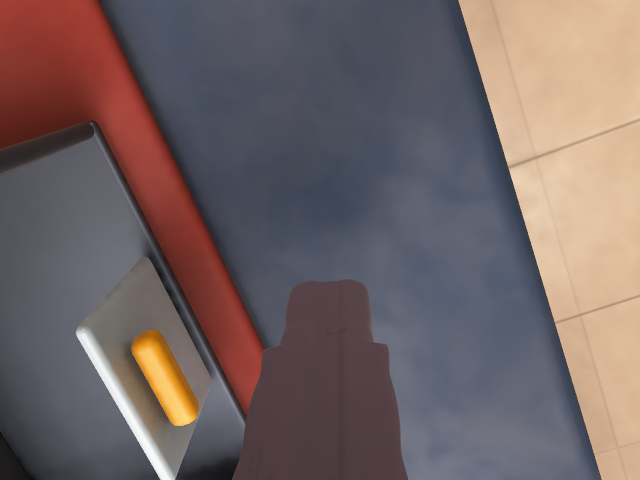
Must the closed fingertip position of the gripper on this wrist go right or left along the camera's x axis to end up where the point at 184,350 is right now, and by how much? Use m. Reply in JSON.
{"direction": "left", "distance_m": 0.046}

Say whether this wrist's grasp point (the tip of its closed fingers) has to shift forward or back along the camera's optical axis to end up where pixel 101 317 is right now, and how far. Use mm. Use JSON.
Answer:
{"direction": "back", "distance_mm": 19}

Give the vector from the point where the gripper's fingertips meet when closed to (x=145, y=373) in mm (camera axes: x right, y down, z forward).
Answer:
(-48, 15, -15)

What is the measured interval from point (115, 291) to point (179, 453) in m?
0.048

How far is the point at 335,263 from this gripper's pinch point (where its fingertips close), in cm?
3.5

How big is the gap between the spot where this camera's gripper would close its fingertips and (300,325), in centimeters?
3.0

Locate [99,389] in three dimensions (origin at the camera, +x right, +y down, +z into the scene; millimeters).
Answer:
(-78, 53, 206)

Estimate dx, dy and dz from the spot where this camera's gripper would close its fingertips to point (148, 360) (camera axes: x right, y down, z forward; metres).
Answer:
(-0.047, 0.012, -0.016)

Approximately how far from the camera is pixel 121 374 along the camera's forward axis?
0.148 m

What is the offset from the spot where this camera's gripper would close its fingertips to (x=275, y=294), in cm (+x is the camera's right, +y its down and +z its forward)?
(-1.8, 0.0, 3.8)

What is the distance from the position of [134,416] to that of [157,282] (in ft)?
0.160

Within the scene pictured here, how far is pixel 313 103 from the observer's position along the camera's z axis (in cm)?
18.3

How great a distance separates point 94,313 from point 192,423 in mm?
49

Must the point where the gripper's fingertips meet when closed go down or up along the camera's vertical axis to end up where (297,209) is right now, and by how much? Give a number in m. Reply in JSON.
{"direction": "up", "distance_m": 0.029}

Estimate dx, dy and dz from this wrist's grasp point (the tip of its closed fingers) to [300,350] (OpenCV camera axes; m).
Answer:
(-0.007, 0.004, -0.041)

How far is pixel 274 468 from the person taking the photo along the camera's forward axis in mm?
91

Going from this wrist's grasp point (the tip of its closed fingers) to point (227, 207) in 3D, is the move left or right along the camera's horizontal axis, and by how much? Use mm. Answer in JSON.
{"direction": "left", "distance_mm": 34}

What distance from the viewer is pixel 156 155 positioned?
0.598ft

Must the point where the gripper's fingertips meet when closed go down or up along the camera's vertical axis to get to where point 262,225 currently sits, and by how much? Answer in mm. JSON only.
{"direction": "up", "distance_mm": 24}

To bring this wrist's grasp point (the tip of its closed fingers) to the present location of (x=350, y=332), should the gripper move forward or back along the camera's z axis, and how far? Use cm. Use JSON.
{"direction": "back", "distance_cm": 3.4}
